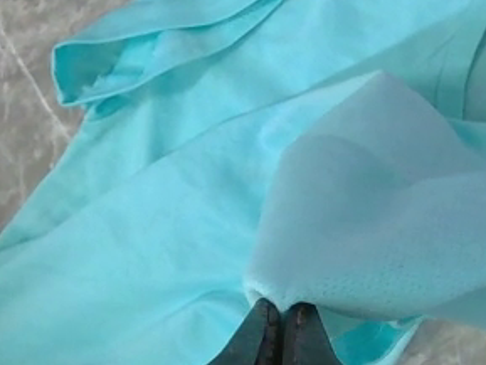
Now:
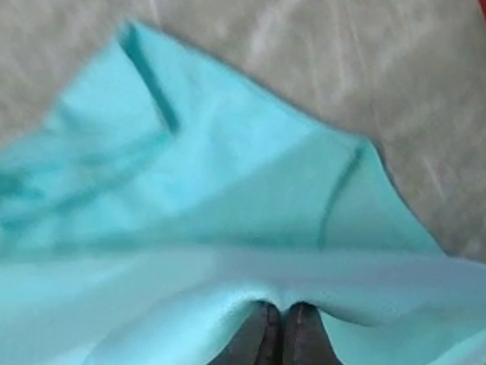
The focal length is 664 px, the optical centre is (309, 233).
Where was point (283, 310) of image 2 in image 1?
on the gripper
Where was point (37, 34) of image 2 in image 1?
out of view
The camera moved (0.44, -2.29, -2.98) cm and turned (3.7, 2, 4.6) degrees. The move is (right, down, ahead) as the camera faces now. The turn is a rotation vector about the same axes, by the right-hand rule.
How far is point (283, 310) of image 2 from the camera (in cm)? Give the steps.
In image 1: it moves with the camera, so can't triangulate
Depth by eye ≈ 14.4 cm
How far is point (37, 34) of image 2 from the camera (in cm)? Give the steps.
In image 1: out of view, so can't triangulate
Depth by eye ≈ 45.8 cm
